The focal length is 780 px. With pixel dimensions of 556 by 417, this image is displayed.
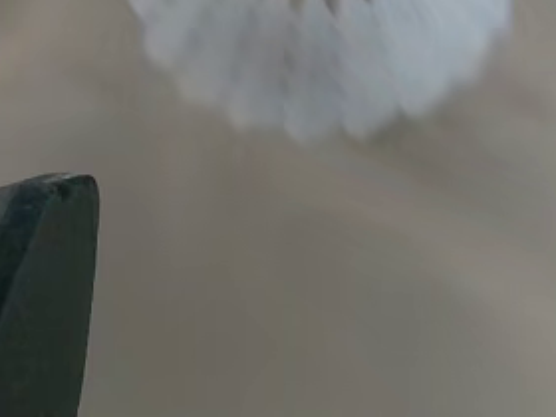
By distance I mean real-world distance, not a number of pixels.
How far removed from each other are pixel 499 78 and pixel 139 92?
0.073 metres

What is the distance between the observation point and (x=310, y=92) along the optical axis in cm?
15.5

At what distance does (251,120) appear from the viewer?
0.500 feet

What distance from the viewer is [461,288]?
13.3cm

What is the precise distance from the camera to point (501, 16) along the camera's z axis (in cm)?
16.0

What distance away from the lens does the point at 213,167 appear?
0.484ft

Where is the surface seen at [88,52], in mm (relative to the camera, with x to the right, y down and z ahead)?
(-38, -32, 156)

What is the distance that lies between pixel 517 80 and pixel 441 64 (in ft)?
0.051

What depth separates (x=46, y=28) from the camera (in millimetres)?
158

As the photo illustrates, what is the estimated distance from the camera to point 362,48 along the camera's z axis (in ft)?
0.524

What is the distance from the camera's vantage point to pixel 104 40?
15.8 centimetres

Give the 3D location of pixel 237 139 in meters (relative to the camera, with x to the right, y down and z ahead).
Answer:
(-0.008, -0.013, 0.150)

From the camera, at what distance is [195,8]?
163 mm

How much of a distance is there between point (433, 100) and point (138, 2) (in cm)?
6.5

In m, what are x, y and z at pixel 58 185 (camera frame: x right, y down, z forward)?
(-0.024, -0.003, 0.087)
